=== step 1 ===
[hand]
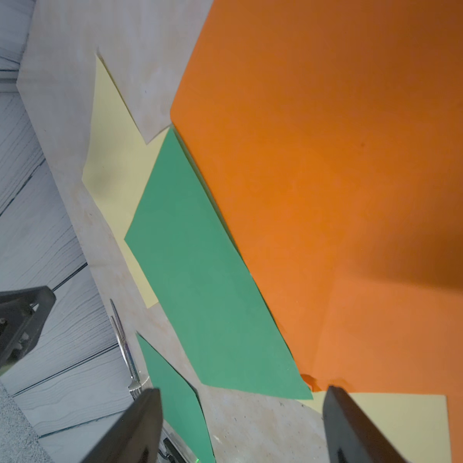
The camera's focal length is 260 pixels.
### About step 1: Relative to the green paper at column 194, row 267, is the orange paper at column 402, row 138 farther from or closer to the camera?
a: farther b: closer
b: closer

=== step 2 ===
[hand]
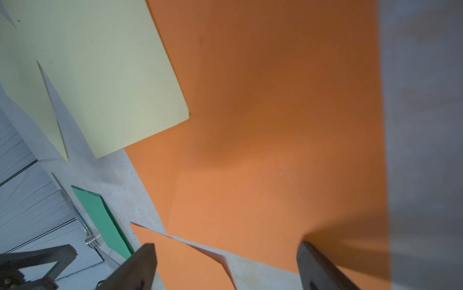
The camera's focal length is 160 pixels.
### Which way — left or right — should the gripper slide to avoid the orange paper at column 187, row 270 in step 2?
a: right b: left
a: right

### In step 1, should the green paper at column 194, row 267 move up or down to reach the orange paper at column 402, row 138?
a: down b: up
b: up

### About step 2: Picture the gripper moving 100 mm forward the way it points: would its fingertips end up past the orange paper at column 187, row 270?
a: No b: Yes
b: Yes

